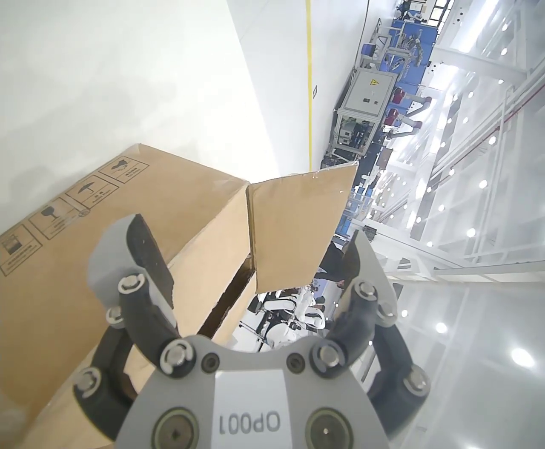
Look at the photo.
the white label seen at <248, 409> depth	5.2 cm
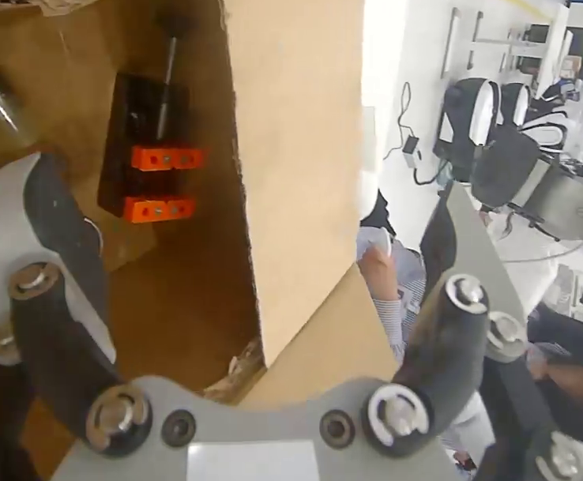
the brown cardboard box seen at <295, 111> depth	19.4 cm
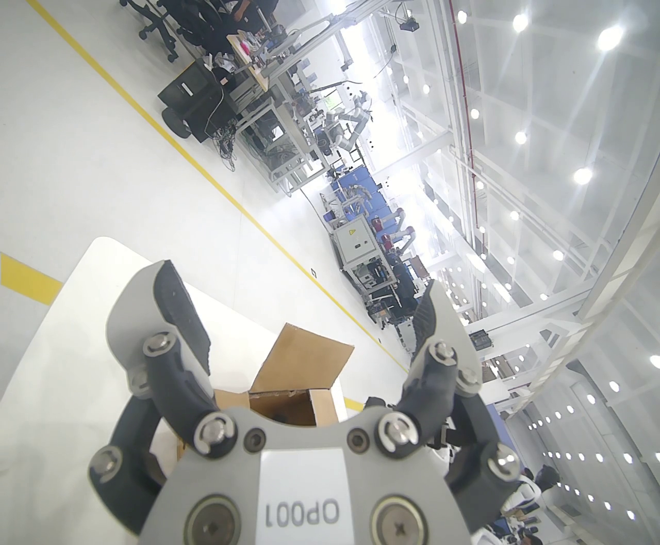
the white printed label seen at <302, 510> depth	4.8 cm
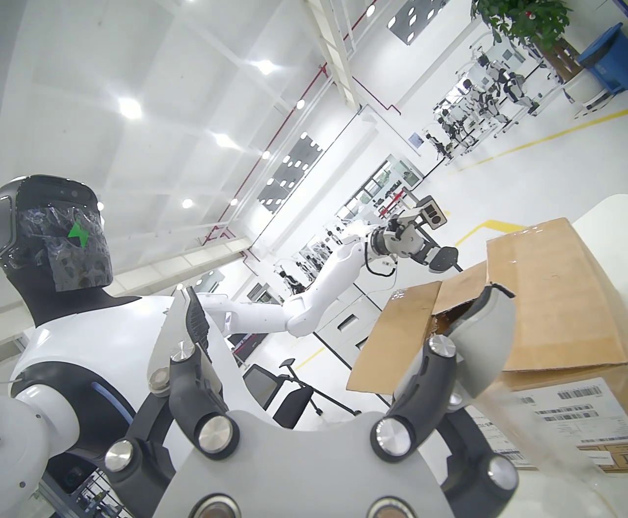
pixel <521, 463> depth	31.0 cm
